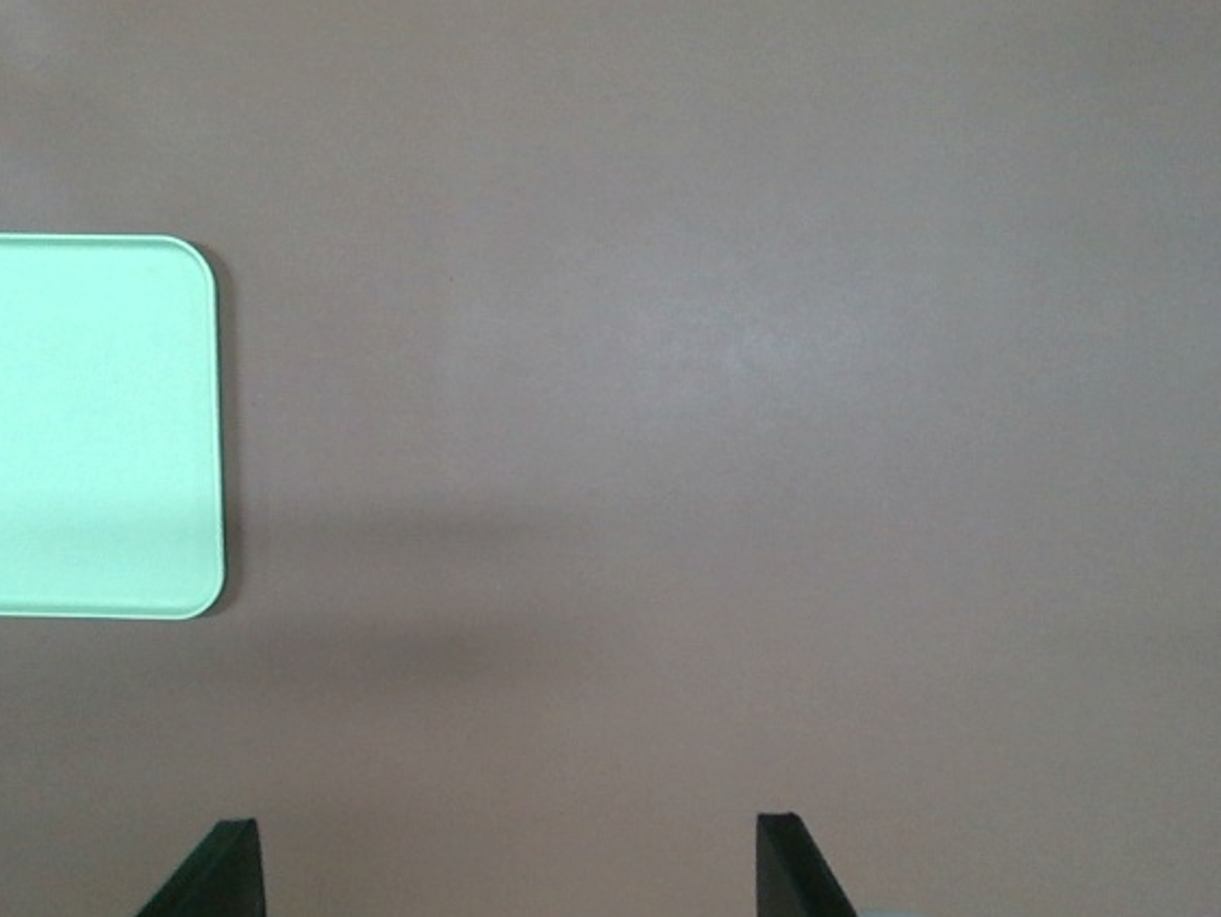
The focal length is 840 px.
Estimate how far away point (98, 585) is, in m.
0.60
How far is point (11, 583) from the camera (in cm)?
60.2
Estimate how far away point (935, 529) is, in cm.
58.8
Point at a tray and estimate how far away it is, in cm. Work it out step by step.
Position in the image: (46, 470)
Edges: (44, 235), (44, 613)
Size in the image = 613 − 235 = 378 px
Real size ≈ 26.6 cm
Distance from the camera = focal length × real size / size in the image = 840 × 26.6 / 378 = 59.1 cm
